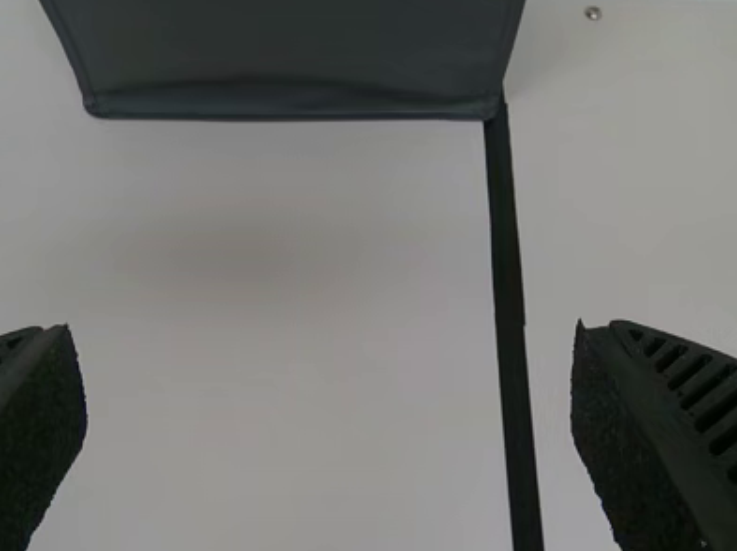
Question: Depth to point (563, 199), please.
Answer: 51.4 centimetres.

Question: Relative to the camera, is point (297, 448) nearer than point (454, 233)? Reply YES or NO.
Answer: YES.

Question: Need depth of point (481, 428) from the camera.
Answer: 43.8 centimetres.

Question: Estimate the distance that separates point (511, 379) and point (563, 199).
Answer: 14.0 centimetres.

